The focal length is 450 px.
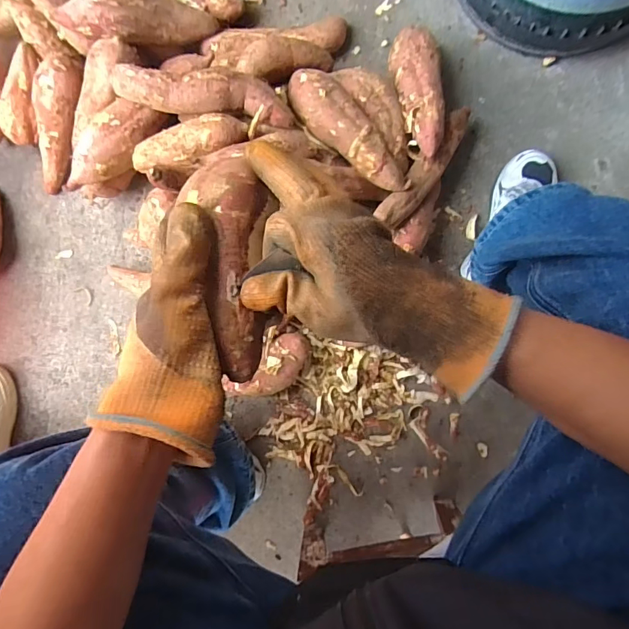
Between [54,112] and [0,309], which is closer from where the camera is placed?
[0,309]

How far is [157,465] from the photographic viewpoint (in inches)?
11.44

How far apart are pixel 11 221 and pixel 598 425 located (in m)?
0.66

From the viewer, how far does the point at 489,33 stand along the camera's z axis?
75.2cm

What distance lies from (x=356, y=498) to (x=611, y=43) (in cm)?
86.0

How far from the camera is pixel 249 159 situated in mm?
314

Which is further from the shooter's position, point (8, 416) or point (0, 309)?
point (8, 416)

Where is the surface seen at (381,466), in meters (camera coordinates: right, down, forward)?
(0.116, 0.262, 0.773)

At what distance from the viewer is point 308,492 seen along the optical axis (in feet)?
2.52

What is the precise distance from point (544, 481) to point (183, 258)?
31.7 centimetres

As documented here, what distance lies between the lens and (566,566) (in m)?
0.33

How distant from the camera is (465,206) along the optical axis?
30.39 inches

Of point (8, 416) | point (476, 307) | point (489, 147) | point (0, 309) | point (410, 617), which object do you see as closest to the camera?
point (410, 617)

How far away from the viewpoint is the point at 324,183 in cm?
31.5

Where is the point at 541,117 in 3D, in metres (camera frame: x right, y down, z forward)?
(0.393, -0.340, 0.777)

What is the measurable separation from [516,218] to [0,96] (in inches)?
32.33

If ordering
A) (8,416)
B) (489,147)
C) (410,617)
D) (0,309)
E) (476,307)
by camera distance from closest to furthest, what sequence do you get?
1. (410,617)
2. (476,307)
3. (0,309)
4. (8,416)
5. (489,147)

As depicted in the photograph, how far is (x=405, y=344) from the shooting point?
0.917ft

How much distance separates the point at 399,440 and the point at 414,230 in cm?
35.4

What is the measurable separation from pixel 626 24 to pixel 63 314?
928 millimetres

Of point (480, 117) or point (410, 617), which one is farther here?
point (480, 117)

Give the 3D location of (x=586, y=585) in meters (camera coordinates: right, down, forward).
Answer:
(0.194, 0.194, 0.321)

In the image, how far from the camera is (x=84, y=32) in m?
0.68
